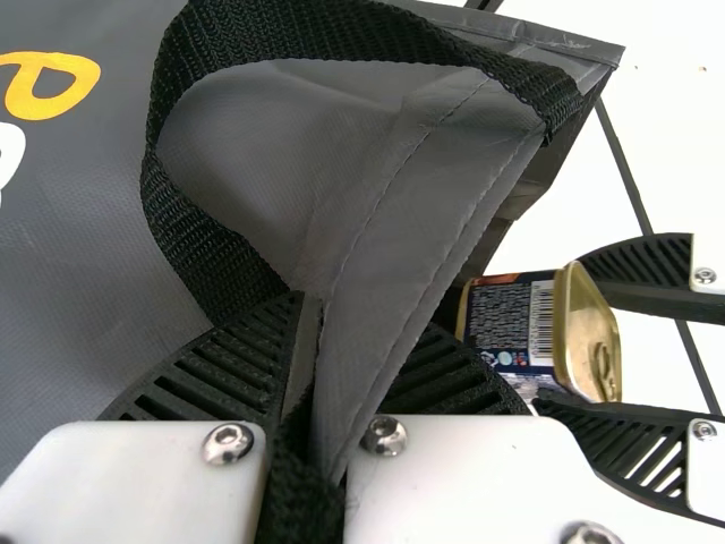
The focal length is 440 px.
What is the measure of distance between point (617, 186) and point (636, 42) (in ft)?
0.765

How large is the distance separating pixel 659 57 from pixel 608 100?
0.134m

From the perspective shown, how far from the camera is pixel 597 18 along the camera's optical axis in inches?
22.00

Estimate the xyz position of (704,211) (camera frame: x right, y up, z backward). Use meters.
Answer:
(0.393, 0.062, -0.503)

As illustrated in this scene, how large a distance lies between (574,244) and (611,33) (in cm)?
31.8

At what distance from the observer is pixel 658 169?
505 mm

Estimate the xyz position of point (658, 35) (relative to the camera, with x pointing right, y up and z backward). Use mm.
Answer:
(397, 307, -586)

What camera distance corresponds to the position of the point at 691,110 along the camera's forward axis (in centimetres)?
55.4

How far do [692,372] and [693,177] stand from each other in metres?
0.236

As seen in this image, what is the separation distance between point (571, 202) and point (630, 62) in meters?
0.244

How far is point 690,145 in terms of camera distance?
0.532 m

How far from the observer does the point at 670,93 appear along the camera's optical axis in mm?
552

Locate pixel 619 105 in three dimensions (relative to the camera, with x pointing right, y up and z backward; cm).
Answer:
(30.4, 18.8, -51.8)

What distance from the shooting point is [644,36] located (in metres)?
0.575

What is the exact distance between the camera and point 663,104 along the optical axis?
1.777 ft

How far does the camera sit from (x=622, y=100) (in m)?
0.523

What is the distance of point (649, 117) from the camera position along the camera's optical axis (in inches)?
20.80
